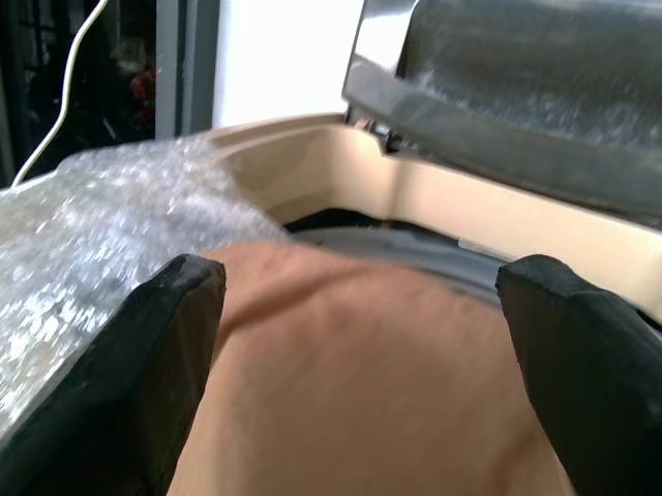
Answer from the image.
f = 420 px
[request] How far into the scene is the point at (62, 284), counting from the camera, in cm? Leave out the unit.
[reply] 14.8
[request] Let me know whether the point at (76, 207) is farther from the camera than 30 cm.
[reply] no
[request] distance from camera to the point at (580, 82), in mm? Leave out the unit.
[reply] 369
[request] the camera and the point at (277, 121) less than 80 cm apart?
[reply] yes
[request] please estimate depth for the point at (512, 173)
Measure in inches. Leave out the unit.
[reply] 15.5
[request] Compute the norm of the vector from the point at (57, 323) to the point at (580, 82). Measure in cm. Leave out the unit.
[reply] 42.1
